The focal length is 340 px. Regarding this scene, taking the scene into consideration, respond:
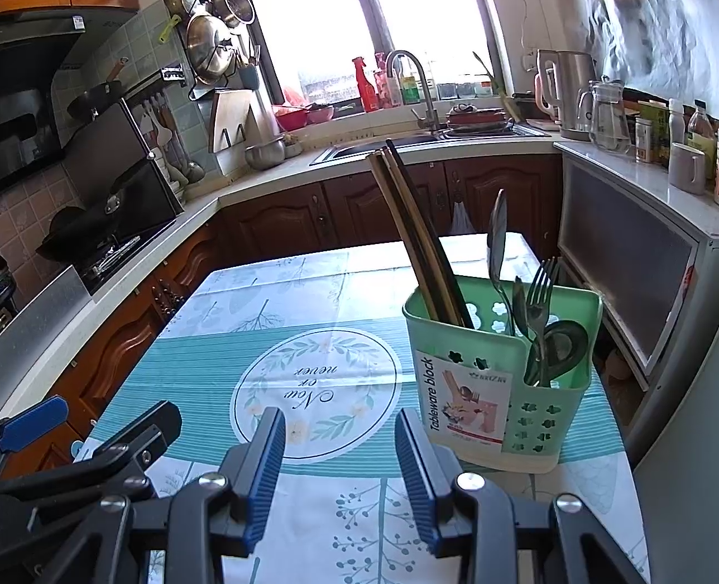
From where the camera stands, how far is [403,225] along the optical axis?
0.776 feet

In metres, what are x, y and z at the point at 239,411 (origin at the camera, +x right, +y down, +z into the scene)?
(-0.140, 0.138, 0.365)

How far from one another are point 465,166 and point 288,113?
0.882 meters

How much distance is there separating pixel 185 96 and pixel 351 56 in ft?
2.563

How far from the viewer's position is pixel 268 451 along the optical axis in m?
0.092

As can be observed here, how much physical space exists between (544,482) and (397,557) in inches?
5.35

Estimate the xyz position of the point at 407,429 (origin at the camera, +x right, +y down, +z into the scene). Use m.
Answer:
(0.016, 0.044, 0.104)

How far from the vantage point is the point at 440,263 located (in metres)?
0.238

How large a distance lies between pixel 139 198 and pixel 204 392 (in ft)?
2.668

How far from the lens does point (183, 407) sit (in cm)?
38.5

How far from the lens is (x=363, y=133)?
4.554 ft

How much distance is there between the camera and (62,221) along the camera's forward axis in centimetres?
84.8

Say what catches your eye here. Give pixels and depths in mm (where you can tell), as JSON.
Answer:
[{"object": "fork", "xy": [542, 289], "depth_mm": 211}, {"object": "green utensil holder", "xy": [501, 384], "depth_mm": 199}, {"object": "spoon", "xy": [496, 244], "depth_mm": 211}, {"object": "grey cabinet", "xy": [634, 278]}, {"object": "table", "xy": [249, 317], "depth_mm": 537}]

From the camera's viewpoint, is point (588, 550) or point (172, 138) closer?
point (588, 550)

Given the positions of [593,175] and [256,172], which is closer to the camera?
[593,175]

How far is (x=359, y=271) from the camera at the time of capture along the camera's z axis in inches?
23.11

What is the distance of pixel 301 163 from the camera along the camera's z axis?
44.82 inches

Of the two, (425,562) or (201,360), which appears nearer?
(425,562)
